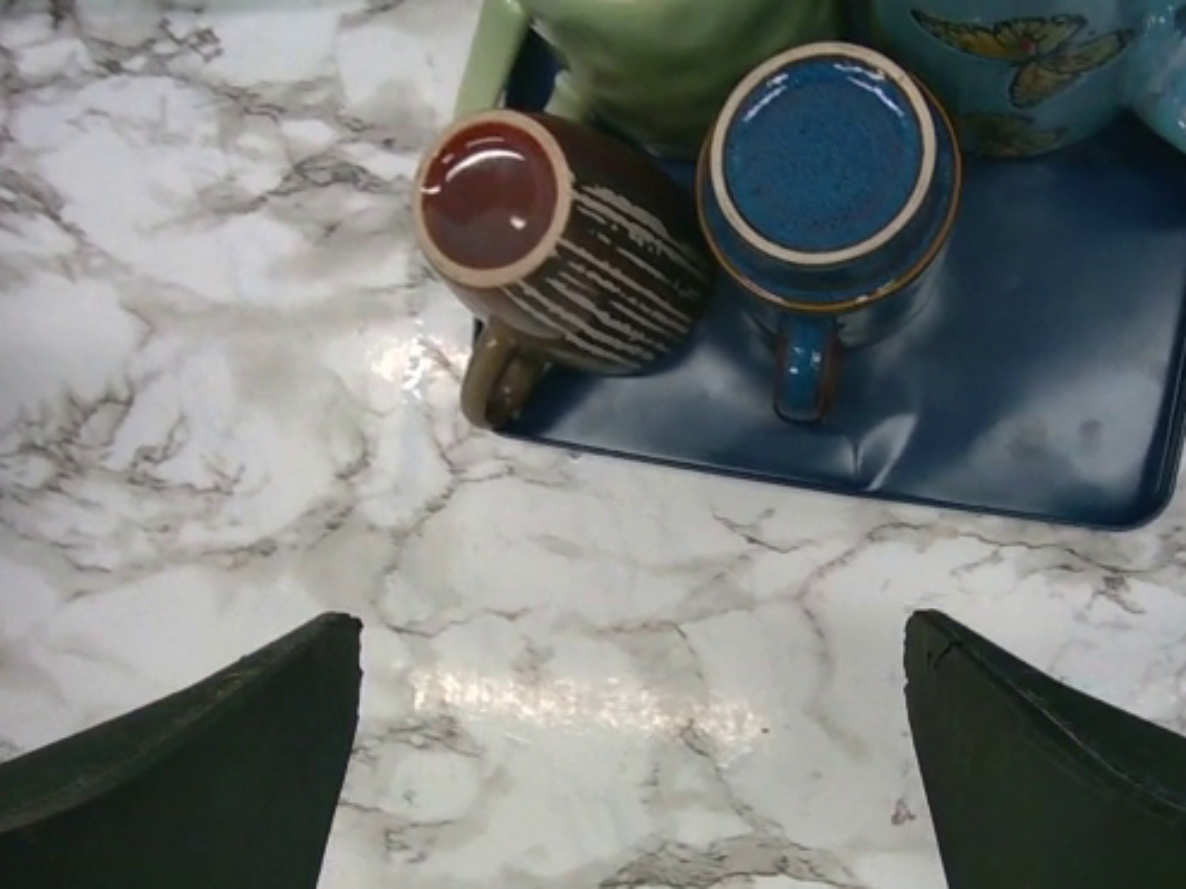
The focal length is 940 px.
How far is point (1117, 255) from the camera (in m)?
0.269
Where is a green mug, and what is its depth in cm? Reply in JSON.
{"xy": [652, 17], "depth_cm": 21.1}
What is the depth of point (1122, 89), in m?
0.233
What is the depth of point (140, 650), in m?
0.362
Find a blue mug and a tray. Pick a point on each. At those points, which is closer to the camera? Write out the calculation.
Blue mug: at (830, 166), depth ~ 21.0 cm
Tray: at (1036, 401), depth ~ 27.6 cm
Depths: 21.0 < 27.6
Closer to the camera: blue mug
